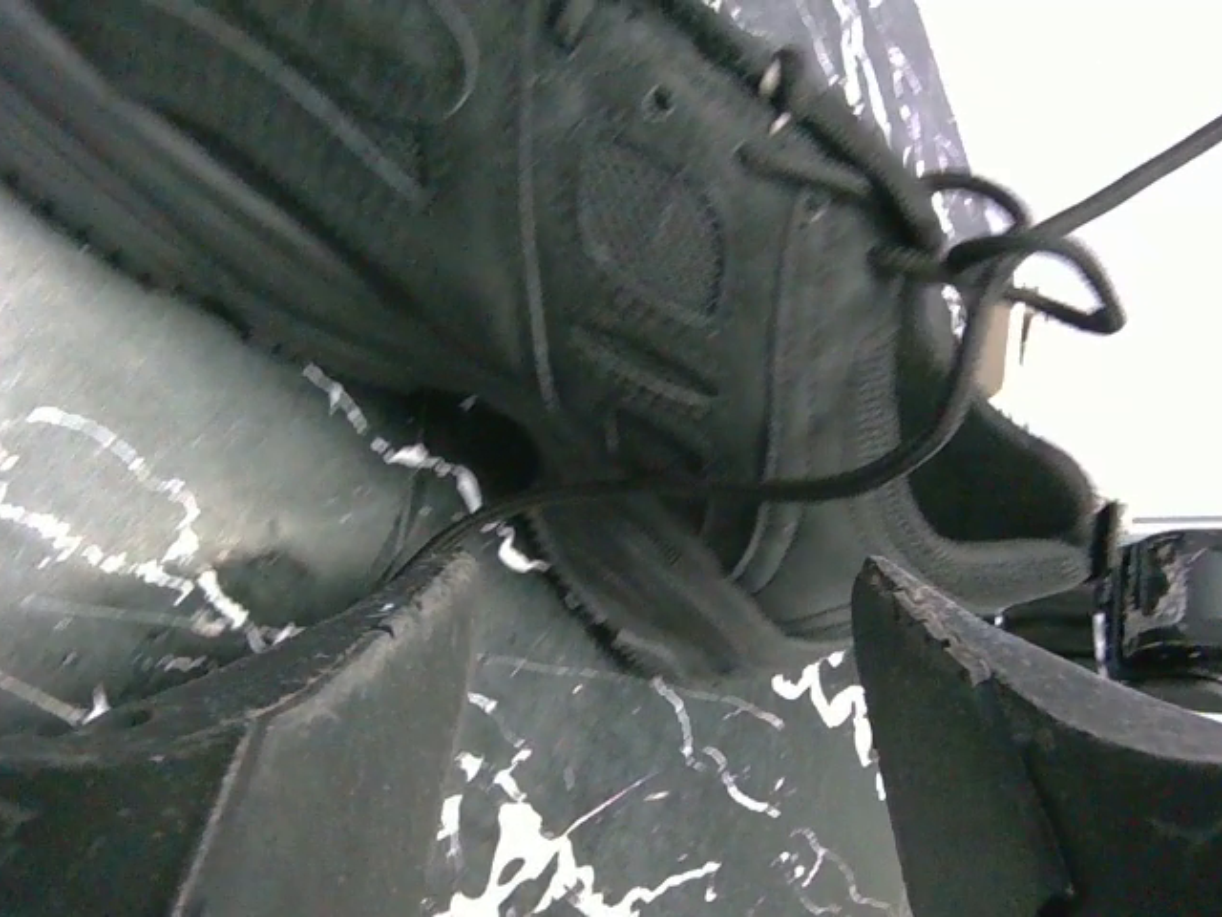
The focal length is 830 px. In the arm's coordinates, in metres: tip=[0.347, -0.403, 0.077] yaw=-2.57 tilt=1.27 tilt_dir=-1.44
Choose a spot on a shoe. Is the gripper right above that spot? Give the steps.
Shoe: at (550, 205)
Going straight down, the gripper lands at: (453, 571)
Offset right in the picture ≈ -0.041 m (measured in the arm's xy plane; from this camera angle, the point appears right of the landing spot)
Offset up in the picture ≈ 0.049 m
Picture right, in the arm's axes = (cos(yaw), sin(yaw)) = (cos(-2.57), sin(-2.57)) = (-0.841, -0.541)
Picture up, in the arm's axes = (-sin(yaw), cos(yaw)) = (0.541, -0.841)
Move = offset right × picture right + offset up × picture up = -0.041 × (-0.841, -0.541) + 0.049 × (0.541, -0.841) = (0.061, -0.019) m
New position = tip + move = (0.347, -0.403) + (0.061, -0.019) = (0.408, -0.422) m
Length of the move = √(0.061² + (-0.019)²) = 0.064 m
Lined up (within 0.02 m)? 0.064 ≥ 0.02, so no
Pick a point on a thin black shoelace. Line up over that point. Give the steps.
Thin black shoelace: at (978, 266)
Going straight down, the gripper lands at: (453, 571)
Offset right in the picture ≈ 0.021 m
Offset up in the picture ≈ 0.051 m
Picture right, in the arm's axes = (cos(yaw), sin(yaw)) = (cos(-2.57), sin(-2.57)) = (-0.841, -0.541)
Picture up, in the arm's axes = (-sin(yaw), cos(yaw)) = (0.541, -0.841)
Move = offset right × picture right + offset up × picture up = 0.021 × (-0.841, -0.541) + 0.051 × (0.541, -0.841) = (0.010, -0.054) m
New position = tip + move = (0.347, -0.403) + (0.010, -0.054) = (0.357, -0.457) m
Length of the move = √(0.010² + (-0.054)²) = 0.055 m
Lined up to begin with (within 0.02 m)? 0.055 ≥ 0.02, so no
